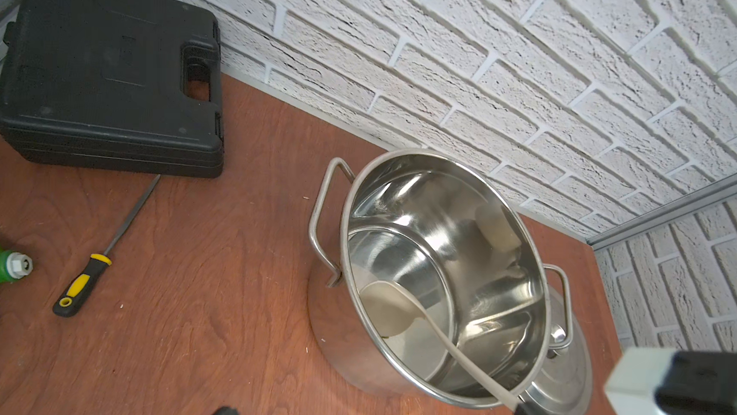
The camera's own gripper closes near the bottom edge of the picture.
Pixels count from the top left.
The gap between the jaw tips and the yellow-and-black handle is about 34.6cm.
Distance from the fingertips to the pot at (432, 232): 37.0cm.
